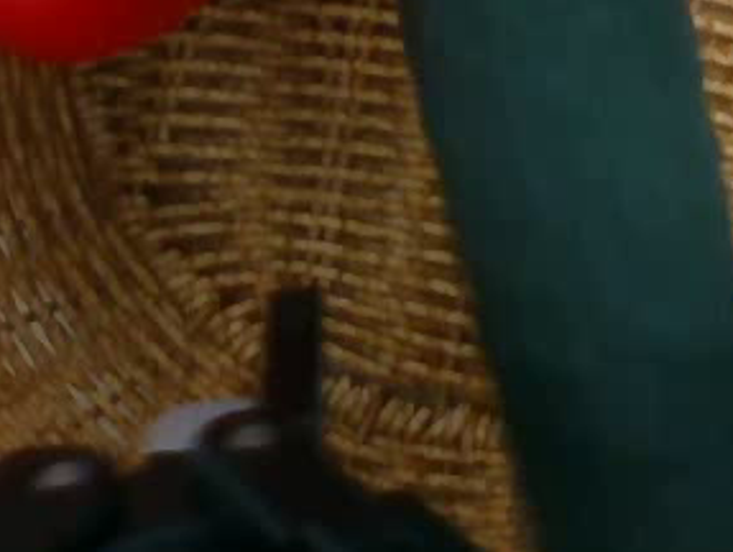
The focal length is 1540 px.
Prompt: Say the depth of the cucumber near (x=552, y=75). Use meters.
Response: The camera is 0.183 meters from the cucumber near (x=552, y=75).

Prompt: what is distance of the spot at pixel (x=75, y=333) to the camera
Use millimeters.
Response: Its depth is about 280 millimeters.

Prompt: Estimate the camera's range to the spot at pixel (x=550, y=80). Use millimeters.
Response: It's 183 millimeters away.

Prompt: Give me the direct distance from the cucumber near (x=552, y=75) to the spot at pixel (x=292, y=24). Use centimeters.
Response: approx 11.7 centimeters

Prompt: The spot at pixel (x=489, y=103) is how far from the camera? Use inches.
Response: 7.3 inches or so.

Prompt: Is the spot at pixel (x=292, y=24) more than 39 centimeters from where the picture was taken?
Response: no

